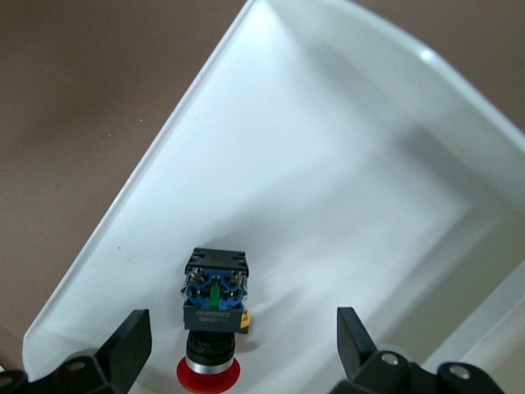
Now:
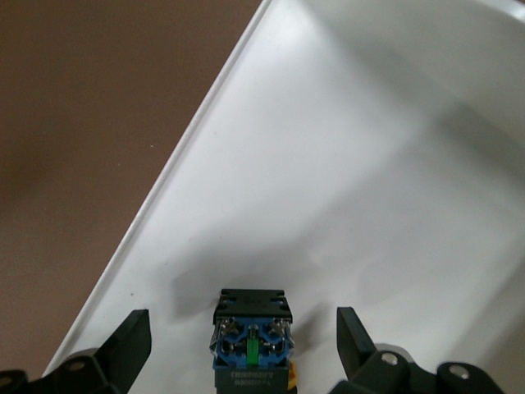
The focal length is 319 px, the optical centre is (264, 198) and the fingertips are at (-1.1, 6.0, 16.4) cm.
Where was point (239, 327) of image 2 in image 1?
[204, 276]
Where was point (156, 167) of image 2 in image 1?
[143, 140]
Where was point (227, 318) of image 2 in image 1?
[196, 268]
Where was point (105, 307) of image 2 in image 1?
[96, 257]
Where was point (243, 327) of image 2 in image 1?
[208, 276]
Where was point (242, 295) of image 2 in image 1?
[210, 253]
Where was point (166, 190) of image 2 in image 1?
[152, 163]
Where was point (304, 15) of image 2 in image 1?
[277, 26]
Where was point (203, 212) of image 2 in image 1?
[182, 183]
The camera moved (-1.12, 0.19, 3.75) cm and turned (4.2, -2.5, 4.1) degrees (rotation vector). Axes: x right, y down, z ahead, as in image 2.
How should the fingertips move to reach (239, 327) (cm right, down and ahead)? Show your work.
In image 1: (204, 276)
Lens distortion: small
Without the rotation = (204, 276) rotated by (-4.2, 2.5, -4.1) degrees = (224, 304)
Shift in y = 304 - 327 = -23 px
Pixels from centre = 304 - 198 = 106 px
Depth = (focal length * move down - pixels from centre * move ahead) / shift = (319 * 0.19 - 106 * 3.75) / (-23) = (60.61 - 397.5) / (-23) = -336.89 / (-23) = 14.6 cm
Right of the camera = (x - centre x) * depth / focal length = (239 - 264) * 14.6 / 319 = -1.1 cm
Down from the camera = (y - centre y) * depth / focal length = (327 - 198) * 14.6 / 319 = 5.9 cm
Offset = (right, down, depth) - fingertips = (-1.1, 5.9, 14.6) - (-1.1, 6.0, 16.4) = (0.0, -0.1, -1.8) cm
Would closing now pinch that exact spot? yes
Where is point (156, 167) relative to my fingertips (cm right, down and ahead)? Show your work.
In image 1: (143, 140)
Lens distortion: small
Without the rotation = (143, 140) rotated by (-4.2, 2.5, -4.1) degrees = (157, 173)
Shift in y = 173 - 167 = 6 px, too small to triangulate
Depth: about 30.0 cm
Right of the camera = (x - centre x) * depth / focal length = (156 - 264) * 30.0 / 319 = -10.2 cm
Down from the camera = (y - centre y) * depth / focal length = (167 - 198) * 30.0 / 319 = -2.9 cm
Offset = (right, down, depth) - fingertips = (-10.2, -2.9, 30.0) - (-1.1, 6.0, 16.4) = (-9.1, -8.9, 13.6) cm
Would closing now pinch that exact spot? no
